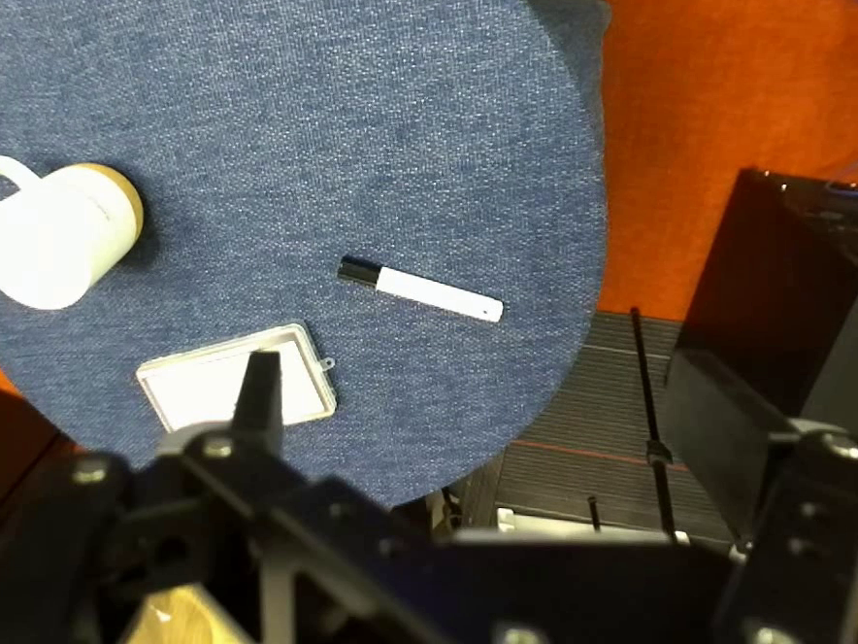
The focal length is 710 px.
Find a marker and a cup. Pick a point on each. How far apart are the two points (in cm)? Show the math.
Marker: pixel (360, 271), depth ≈ 60.3 cm
Cup: pixel (54, 232), depth ≈ 50.5 cm
Offset in the image plane ≈ 22.1 cm
Depth offset = 60.3 - 50.5 = 9.8 cm
Total distance = sqrt(offset in the image plane^2 + depth offset^2) = sqrt(22.1^2 + 9.8^2) = 24.2 cm
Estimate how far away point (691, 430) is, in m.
0.147
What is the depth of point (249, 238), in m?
0.608
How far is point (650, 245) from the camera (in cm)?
141.9
